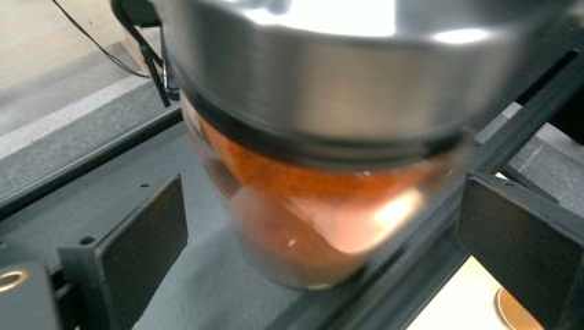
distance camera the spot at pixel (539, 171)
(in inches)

The spot at pixel (539, 171) sits about 54.7 in away.

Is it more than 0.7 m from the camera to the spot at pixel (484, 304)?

no

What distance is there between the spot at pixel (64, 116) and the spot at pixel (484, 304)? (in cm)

That's roughly 175.1 cm.

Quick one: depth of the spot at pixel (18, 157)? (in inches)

Its depth is about 51.6 in.

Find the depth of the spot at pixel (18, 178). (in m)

It's 1.258 m away.

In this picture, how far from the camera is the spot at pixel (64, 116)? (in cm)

Somewhere near 142.4 cm.

